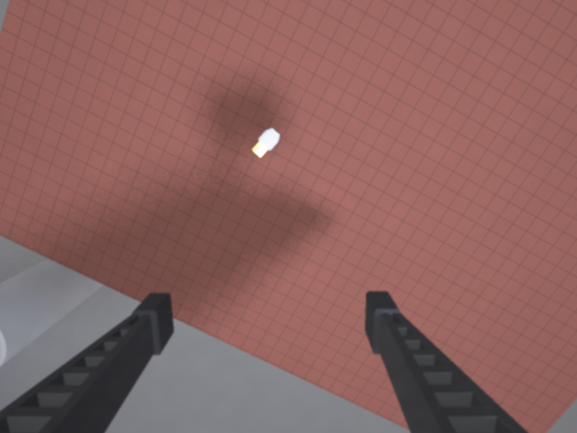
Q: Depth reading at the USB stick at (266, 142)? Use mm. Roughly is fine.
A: 362 mm
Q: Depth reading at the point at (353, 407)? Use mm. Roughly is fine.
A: 1457 mm
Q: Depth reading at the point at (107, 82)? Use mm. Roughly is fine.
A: 361 mm
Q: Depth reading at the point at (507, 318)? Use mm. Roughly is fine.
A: 410 mm
